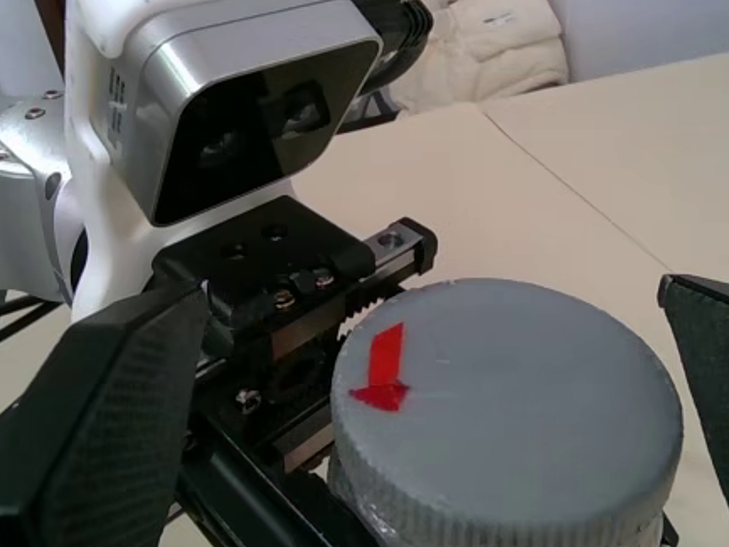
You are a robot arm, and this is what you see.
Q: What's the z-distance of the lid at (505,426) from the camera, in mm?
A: I'd say 82mm.
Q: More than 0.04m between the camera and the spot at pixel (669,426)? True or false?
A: true
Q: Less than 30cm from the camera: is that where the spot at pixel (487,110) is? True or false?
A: false
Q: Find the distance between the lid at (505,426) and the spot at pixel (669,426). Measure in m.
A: Straight line: 0.023m.
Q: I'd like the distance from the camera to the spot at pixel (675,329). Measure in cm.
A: The spot at pixel (675,329) sits about 9.5cm away.
